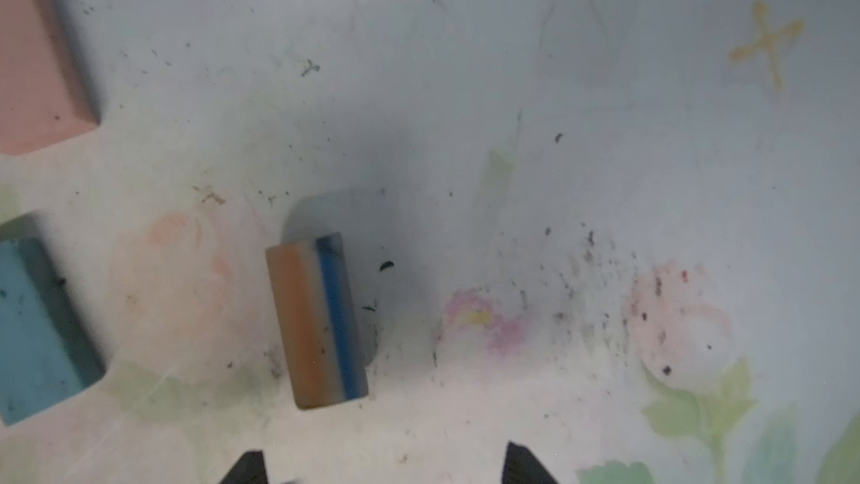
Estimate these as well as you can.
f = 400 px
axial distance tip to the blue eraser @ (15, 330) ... 2.6cm
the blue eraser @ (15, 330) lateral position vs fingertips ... 10.1cm to the left
